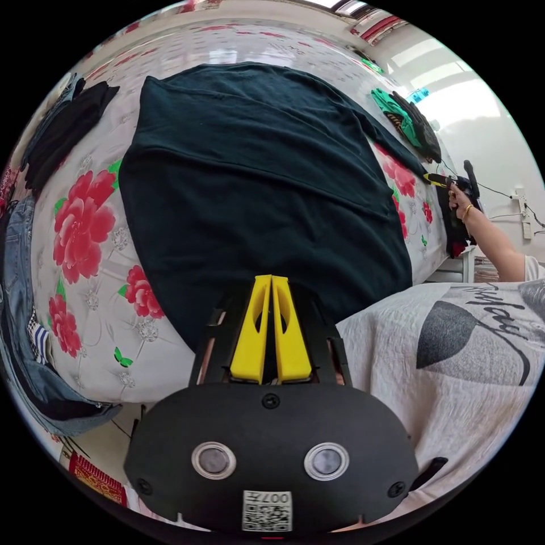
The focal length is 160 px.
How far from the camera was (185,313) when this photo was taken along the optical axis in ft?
0.610

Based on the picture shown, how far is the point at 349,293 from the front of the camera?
254mm

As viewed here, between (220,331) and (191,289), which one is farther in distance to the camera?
(191,289)

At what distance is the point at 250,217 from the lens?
202mm

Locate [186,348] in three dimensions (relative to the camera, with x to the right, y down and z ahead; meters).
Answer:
(-0.125, 0.102, 0.191)

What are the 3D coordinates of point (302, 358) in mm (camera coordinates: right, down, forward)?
(12, 37, 66)

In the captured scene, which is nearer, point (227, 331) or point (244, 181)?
point (227, 331)

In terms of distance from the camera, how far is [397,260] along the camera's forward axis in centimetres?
29.1

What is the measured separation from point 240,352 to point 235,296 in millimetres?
39

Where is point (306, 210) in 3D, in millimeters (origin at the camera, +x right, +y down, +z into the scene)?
(48, -100, 226)

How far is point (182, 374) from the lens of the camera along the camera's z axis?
0.190 meters

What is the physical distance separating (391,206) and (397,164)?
0.670 feet

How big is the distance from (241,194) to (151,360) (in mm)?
276

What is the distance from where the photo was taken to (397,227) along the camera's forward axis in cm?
29.1

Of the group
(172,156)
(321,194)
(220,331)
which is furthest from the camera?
(321,194)

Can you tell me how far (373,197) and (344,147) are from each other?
119mm

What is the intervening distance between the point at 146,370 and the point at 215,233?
23.8 cm

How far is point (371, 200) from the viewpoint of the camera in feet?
0.858

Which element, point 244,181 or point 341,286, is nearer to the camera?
point 244,181

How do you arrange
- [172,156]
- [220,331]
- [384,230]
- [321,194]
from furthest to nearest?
[384,230] → [321,194] → [172,156] → [220,331]

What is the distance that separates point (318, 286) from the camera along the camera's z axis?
23.8cm

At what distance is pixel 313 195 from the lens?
8.97 inches

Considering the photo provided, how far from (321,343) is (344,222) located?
234 mm
